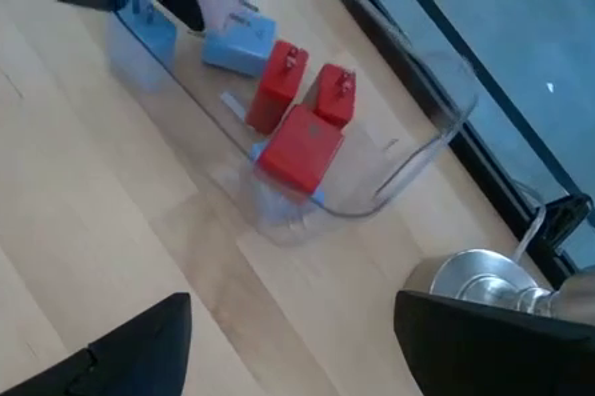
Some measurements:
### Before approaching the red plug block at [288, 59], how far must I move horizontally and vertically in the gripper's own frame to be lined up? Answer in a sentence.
The gripper should go 1.2cm right and 6.6cm up.

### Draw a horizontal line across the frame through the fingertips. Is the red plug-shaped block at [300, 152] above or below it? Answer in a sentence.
The red plug-shaped block at [300, 152] appears above the fingertips in the frame.

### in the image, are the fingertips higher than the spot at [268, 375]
Yes.

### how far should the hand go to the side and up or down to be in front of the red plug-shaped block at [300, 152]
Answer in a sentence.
It needs 1.9cm right and 0.3cm up.

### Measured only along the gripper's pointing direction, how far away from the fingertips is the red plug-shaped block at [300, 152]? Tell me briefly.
21.6cm in the pointing direction.

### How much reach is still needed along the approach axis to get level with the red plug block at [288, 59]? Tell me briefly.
Around 25.3cm forward.

